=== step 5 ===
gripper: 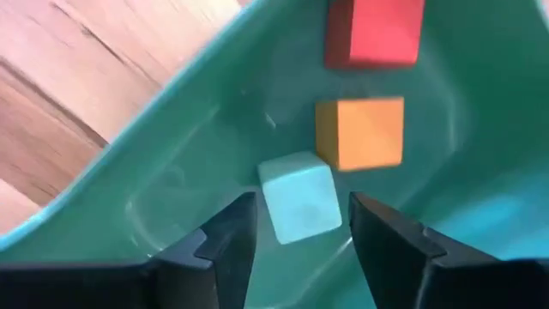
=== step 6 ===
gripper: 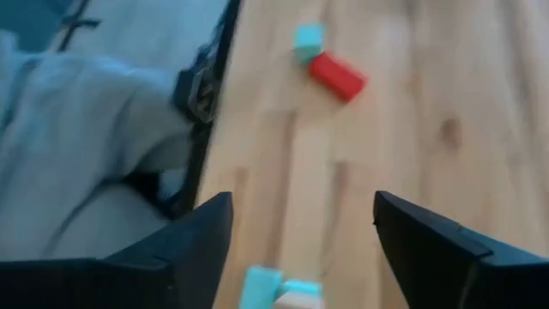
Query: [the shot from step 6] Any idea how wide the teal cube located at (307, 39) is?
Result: 0.032 metres
